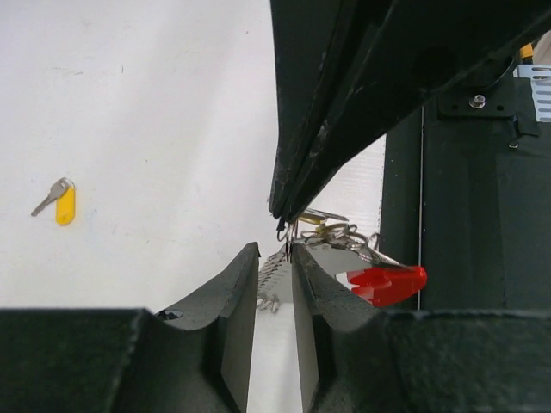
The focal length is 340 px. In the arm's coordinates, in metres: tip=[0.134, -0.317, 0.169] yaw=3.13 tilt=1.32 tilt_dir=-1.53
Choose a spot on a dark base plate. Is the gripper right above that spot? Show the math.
Dark base plate: at (482, 258)
Going straight down, the gripper lands at: (308, 306)
Offset right in the image ≈ 0.148 m
Offset up in the image ≈ 0.034 m
Image right, in the arm's axes = (cos(yaw), sin(yaw)) = (cos(3.13), sin(3.13)) = (-1.000, 0.012)
Image up, in the arm's axes = (-sin(yaw), cos(yaw)) = (-0.012, -1.000)
Move = offset right * image right + offset up * image up = 0.148 * (-1.000, 0.012) + 0.034 * (-0.012, -1.000) = (-0.148, -0.032) m
Goal = tip + move = (0.134, -0.317) + (-0.148, -0.032) = (-0.014, -0.349) m
Distance to move = sqrt((-0.148)^2 + (-0.032)^2) = 0.151 m
Lined up (within 0.02 m)? 0.151 >= 0.02, so no
